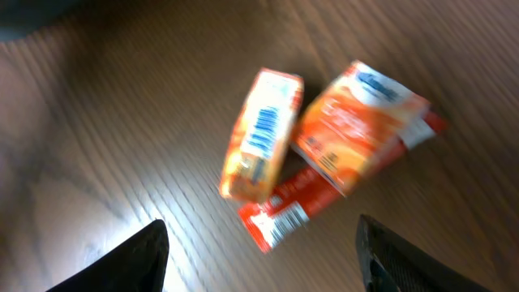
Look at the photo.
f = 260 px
Give your best guess for how wide the orange Kleenex tissue pack at <358, 117> is. Answer in centimeters. Answer: 5.3
Estimate the actual length of the orange Kleenex tissue pack at <358, 117>. Answer in centimeters. Answer: 7.4
Where along the depth axis is the orange Kleenex tissue pack at <358, 117>, counting from the camera? Answer in centimeters. Answer: 16.0
